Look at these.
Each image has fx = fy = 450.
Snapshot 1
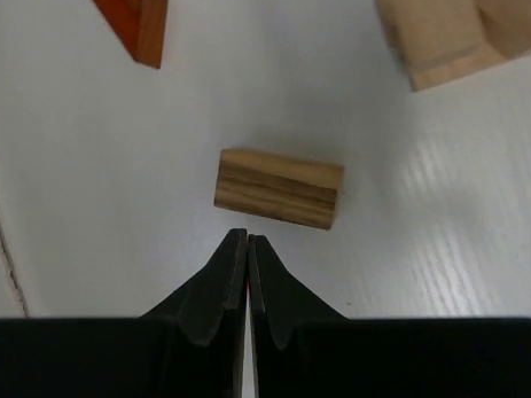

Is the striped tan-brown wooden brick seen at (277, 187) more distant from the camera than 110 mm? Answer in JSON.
{"estimate": true}
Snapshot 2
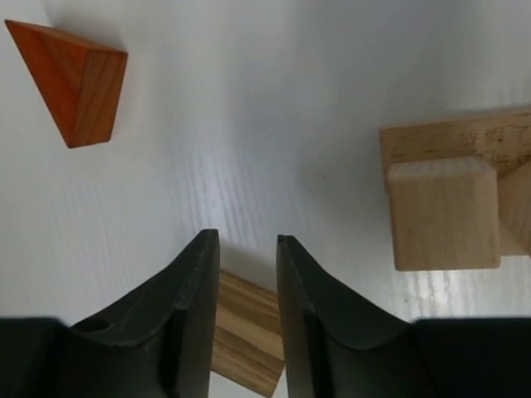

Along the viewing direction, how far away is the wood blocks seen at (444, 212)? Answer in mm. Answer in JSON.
{"estimate_mm": 134}
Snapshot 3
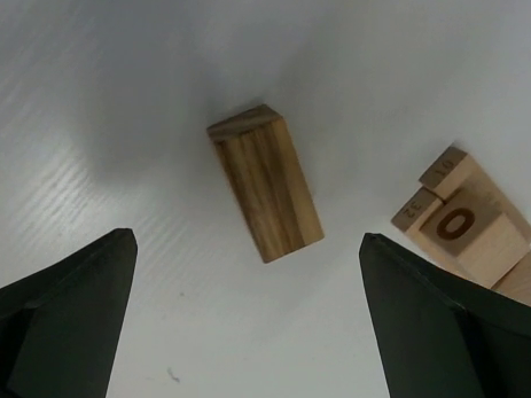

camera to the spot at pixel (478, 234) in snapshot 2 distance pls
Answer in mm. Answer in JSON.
{"estimate_mm": 132}
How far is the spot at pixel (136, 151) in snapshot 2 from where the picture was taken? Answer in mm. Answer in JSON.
{"estimate_mm": 205}
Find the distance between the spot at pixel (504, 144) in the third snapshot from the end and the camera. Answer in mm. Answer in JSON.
{"estimate_mm": 218}
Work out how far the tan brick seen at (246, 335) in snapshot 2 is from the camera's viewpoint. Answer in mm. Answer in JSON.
{"estimate_mm": 178}
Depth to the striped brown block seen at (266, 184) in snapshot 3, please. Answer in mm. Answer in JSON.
{"estimate_mm": 184}
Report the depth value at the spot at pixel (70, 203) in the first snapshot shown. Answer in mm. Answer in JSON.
{"estimate_mm": 279}
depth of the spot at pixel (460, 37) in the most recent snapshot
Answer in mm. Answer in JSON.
{"estimate_mm": 212}
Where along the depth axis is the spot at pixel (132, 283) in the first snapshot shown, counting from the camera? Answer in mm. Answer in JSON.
{"estimate_mm": 275}
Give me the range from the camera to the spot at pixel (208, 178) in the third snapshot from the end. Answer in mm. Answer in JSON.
{"estimate_mm": 256}
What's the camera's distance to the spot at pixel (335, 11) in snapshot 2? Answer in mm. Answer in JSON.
{"estimate_mm": 169}
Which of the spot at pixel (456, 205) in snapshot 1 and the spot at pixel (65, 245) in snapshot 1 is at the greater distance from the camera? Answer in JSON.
{"estimate": "spot at pixel (65, 245) in snapshot 1"}
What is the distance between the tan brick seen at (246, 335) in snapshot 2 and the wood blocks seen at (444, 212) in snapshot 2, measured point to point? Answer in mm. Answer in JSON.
{"estimate_mm": 90}
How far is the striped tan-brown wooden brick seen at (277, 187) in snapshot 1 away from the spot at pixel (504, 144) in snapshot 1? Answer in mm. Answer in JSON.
{"estimate_mm": 111}
